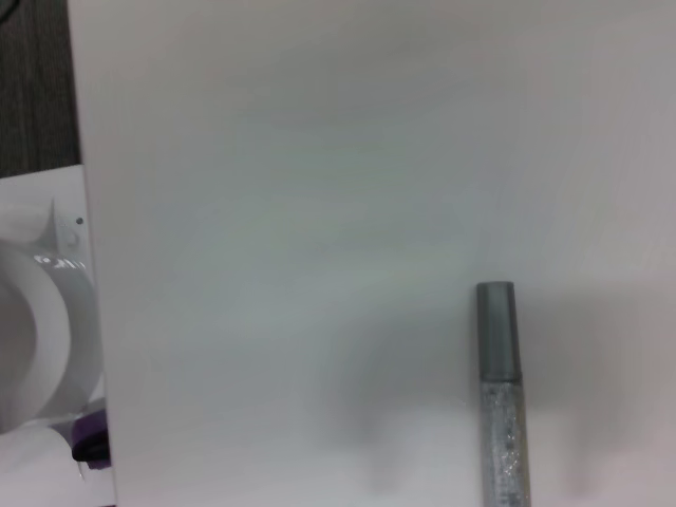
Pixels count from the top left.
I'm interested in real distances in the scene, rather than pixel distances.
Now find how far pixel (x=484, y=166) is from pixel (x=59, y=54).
107 centimeters
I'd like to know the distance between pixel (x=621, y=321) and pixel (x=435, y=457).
8 centimeters
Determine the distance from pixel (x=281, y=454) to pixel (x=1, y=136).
107 centimeters
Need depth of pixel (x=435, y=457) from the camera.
21 centimeters
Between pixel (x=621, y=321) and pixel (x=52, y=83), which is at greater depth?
pixel (x=52, y=83)
